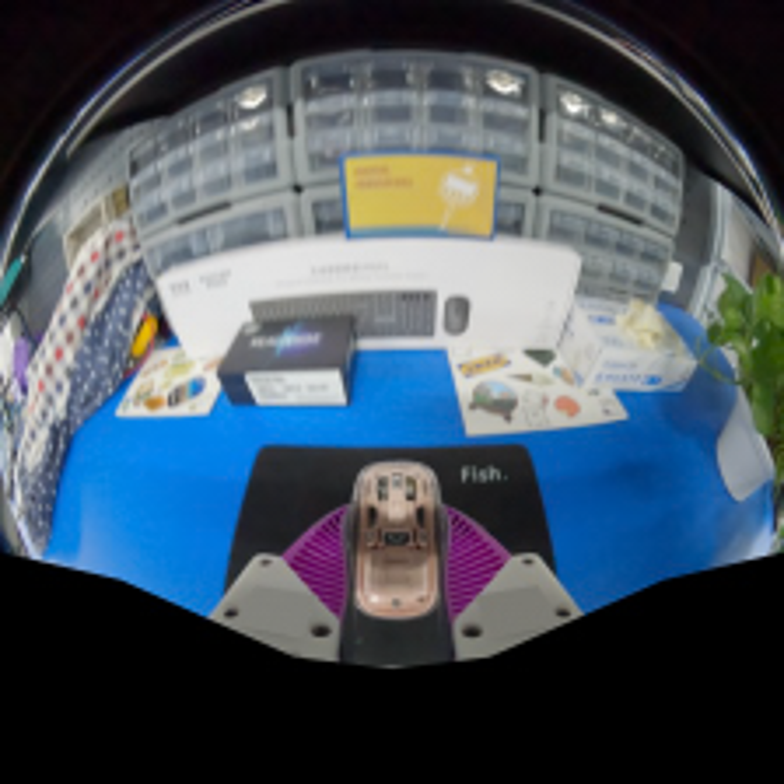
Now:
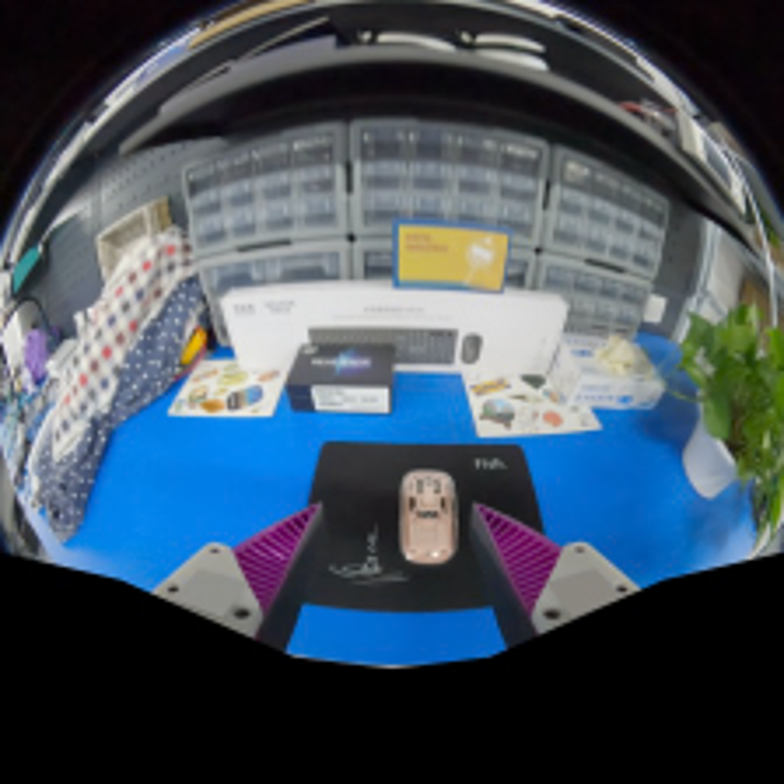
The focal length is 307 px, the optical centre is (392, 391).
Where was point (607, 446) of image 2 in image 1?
[631, 439]
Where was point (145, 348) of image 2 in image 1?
[92, 344]
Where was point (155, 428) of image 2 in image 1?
[105, 431]
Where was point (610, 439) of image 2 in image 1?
[635, 430]
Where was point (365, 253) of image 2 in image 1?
[315, 205]
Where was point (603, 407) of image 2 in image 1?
[628, 390]
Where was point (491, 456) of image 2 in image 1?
[484, 463]
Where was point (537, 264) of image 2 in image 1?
[537, 208]
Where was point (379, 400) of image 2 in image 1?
[331, 388]
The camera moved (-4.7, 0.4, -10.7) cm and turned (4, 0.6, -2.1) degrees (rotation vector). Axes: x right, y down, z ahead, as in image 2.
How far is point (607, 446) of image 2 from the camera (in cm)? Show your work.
Match in image 1: (631, 439)
Lens distortion: too large to triangulate
Estimated depth ≈ 36.8 cm
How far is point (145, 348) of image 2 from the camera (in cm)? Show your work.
Match in image 1: (92, 344)
Lens distortion: too large to triangulate
Estimated depth ≈ 40.0 cm
